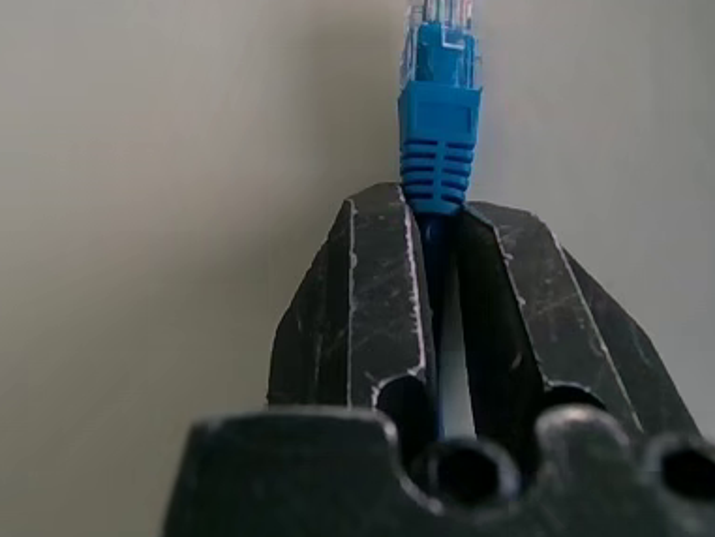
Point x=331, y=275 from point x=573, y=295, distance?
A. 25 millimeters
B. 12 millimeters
A.
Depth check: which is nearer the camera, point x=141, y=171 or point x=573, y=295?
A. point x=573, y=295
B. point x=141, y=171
A.
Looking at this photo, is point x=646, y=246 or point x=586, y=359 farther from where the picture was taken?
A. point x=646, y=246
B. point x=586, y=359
A.
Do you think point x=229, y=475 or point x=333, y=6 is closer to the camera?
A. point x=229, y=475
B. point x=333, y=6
A.
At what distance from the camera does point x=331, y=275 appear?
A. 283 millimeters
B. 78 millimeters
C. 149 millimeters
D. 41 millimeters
B.
